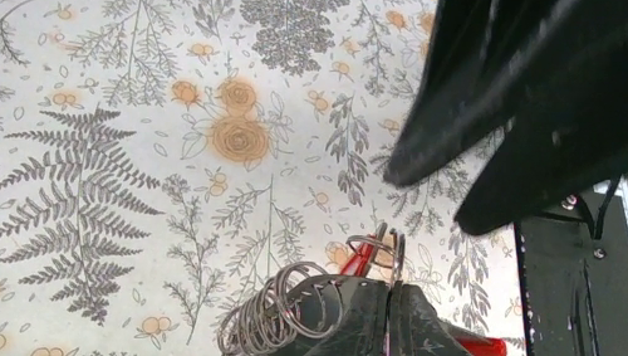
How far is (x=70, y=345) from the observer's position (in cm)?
33.6

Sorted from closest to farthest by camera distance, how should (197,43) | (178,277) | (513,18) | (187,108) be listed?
(513,18), (178,277), (187,108), (197,43)

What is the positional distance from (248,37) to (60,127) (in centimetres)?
16.5

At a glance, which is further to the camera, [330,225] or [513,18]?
[330,225]

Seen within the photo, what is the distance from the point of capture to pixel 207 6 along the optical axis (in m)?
0.493

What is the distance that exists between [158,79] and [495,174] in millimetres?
343

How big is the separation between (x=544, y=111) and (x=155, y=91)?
346 mm

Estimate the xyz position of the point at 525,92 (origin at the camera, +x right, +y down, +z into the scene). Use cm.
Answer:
(4.8, -2.0, 11.8)

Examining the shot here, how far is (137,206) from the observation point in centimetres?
38.9

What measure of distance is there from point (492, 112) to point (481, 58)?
0.016 metres

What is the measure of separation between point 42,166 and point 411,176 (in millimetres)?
321

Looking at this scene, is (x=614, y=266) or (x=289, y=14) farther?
(x=289, y=14)

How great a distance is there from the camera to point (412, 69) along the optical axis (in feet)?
1.675

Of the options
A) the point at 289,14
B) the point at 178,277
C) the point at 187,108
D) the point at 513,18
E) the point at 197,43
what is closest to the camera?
the point at 513,18

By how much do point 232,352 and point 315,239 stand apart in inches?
3.98

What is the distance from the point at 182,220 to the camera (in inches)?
15.35

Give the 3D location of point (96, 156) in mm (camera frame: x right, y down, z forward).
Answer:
(-147, -13, 402)

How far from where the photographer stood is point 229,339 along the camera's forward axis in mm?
350

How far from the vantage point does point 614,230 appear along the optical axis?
1.511ft

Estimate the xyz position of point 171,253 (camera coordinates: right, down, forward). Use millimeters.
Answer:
(-93, 51, 376)

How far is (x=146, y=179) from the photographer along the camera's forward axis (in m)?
0.401

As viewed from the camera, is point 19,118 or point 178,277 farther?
point 19,118

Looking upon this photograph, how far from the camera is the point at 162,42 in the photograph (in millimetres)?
463
